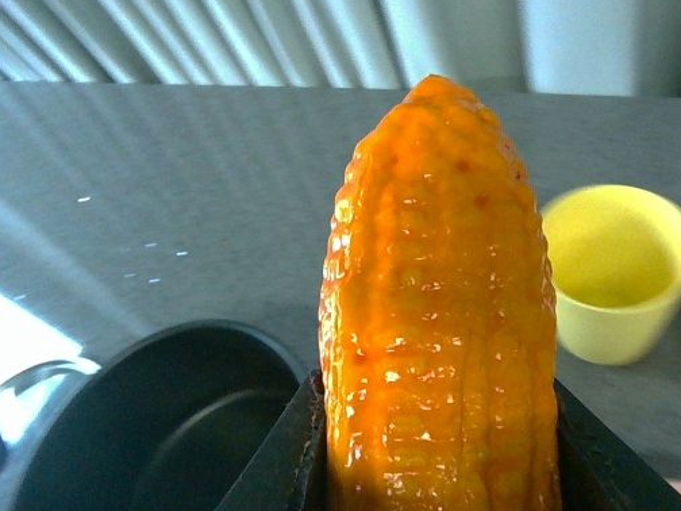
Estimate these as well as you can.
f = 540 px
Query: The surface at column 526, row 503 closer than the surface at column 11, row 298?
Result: Yes
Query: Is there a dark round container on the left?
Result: Yes, there is
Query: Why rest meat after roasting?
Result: To help it keep its juices
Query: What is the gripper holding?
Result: An orange, bumpy corn-like object
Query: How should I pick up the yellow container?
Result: Grip its sides, keeping it upright
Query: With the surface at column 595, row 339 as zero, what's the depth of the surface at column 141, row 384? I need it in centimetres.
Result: 6.8 cm
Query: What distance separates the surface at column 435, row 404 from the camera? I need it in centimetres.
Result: 7.1 cm
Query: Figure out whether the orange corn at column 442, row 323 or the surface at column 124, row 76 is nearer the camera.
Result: The orange corn at column 442, row 323
